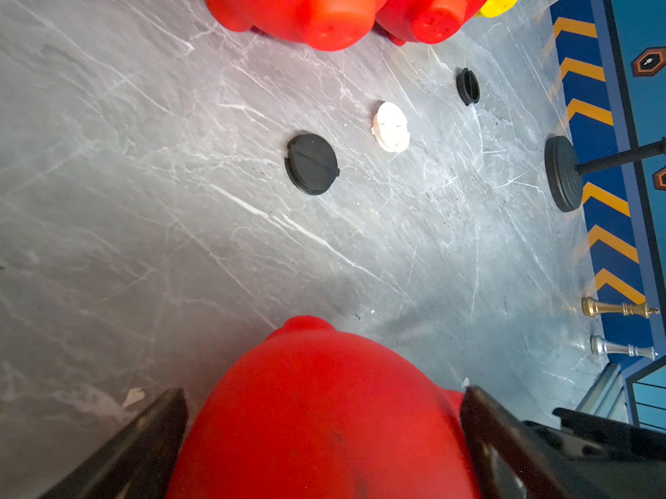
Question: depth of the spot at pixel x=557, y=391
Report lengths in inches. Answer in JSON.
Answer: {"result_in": 14.7}

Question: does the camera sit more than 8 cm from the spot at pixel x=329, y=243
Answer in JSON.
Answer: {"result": true}

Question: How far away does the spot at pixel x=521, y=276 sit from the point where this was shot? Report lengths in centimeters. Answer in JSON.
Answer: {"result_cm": 34.5}

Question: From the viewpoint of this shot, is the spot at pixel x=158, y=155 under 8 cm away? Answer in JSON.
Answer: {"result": false}

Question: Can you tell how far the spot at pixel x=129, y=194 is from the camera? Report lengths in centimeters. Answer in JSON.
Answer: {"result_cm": 11.6}

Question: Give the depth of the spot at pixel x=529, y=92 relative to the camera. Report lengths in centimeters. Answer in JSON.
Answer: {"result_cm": 43.0}

